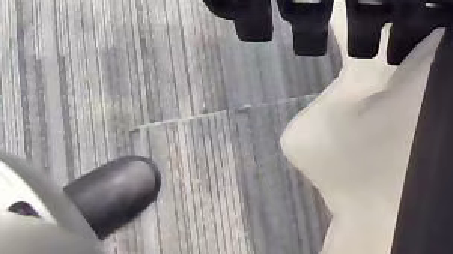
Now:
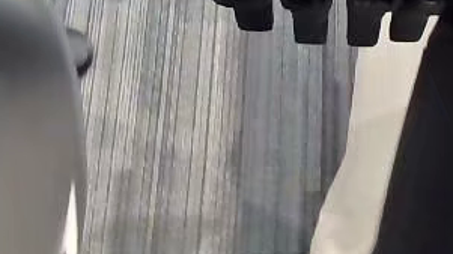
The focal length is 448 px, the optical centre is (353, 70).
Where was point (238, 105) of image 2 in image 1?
out of view
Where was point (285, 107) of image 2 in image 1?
out of view
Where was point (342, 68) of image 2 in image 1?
out of view
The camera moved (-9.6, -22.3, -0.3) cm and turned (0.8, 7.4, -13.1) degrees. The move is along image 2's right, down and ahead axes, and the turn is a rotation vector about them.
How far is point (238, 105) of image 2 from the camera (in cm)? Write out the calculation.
Same point in image 1: out of view, so can't triangulate
Depth by eye ~ 57.5 cm
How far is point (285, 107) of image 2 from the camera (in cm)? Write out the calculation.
Same point in image 1: out of view, so can't triangulate
Depth by eye ~ 59.5 cm
